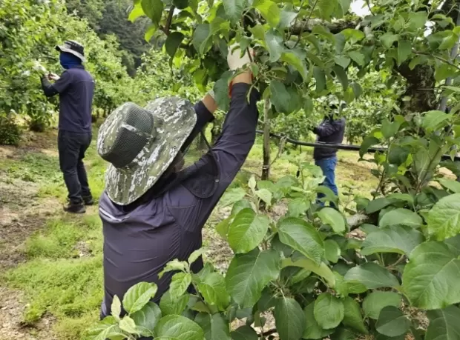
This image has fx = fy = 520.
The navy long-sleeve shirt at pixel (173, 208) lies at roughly 1.83 metres from the camera.
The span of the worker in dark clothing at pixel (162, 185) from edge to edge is 0.48 metres.
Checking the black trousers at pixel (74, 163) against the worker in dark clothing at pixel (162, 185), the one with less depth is the worker in dark clothing.
